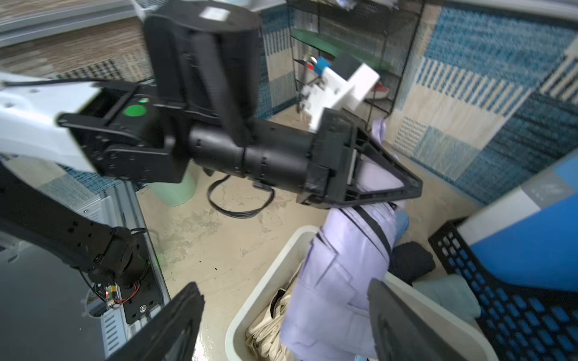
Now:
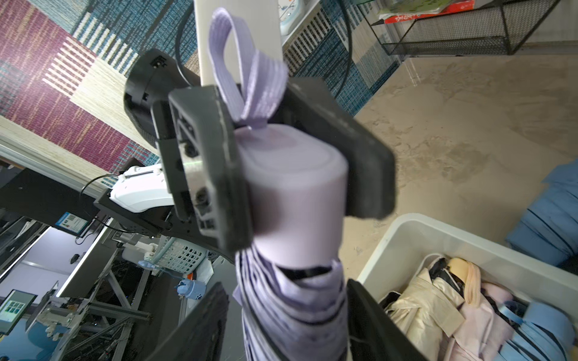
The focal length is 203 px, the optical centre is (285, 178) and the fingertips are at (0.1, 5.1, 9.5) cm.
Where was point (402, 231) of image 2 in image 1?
[300, 239]
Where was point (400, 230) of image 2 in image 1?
[300, 238]
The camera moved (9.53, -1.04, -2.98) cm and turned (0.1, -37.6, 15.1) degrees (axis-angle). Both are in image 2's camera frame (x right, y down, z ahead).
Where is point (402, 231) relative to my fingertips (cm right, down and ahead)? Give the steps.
In image 1: (300, 239)
Lens distortion: small
With the camera's turn undone = (300, 239) rotated by (-0.1, 37.6, -15.1) degrees = (490, 232)
Disparity in x = 490 - 402 = 88 px
Pixels from centre = 490 - 285 = 205 px
Depth = (focal length * move right - pixels from centre * move ahead) / disparity = (203 * 9.53 - 205 * (-2.98)) / 88 = (1934.59 - (-610.9)) / 88 = 2545.49 / 88 = 28.9 cm
Right of the camera: about 16.7 cm
Down from the camera: about 7.0 cm
Offset = (right, down, depth) - fingertips = (16.7, 7.0, 28.9) - (0.1, 5.1, 9.5) = (16.6, 1.9, 19.4) cm
Between the fingers? no
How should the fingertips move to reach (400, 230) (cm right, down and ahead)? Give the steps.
In image 1: (300, 238)
Lens distortion: small
With the camera's turn undone = (300, 238) rotated by (-0.1, 37.6, -15.1) degrees = (490, 230)
Disparity in x = 490 - 400 = 90 px
Pixels from centre = 490 - 285 = 205 px
Depth = (focal length * move right - pixels from centre * move ahead) / disparity = (203 * 9.53 - 205 * (-2.98)) / 90 = (1934.59 - (-610.9)) / 90 = 2545.49 / 90 = 28.3 cm
Right of the camera: about 16.1 cm
Down from the camera: about 6.7 cm
Offset = (right, down, depth) - fingertips = (16.1, 6.7, 28.3) - (0.1, 5.1, 9.5) = (16.0, 1.6, 18.8) cm
Between the fingers? no
